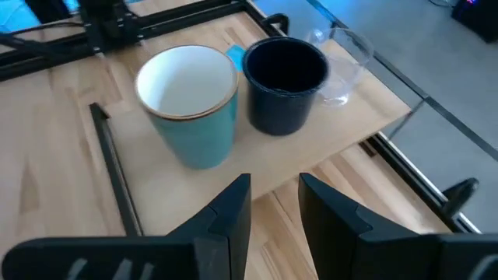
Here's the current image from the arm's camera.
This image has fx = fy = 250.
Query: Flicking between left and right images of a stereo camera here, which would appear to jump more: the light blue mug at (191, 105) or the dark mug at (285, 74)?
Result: the light blue mug
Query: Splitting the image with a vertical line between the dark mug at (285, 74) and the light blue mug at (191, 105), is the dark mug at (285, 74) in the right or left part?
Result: right
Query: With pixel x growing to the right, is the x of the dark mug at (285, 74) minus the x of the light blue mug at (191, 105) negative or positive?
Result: positive
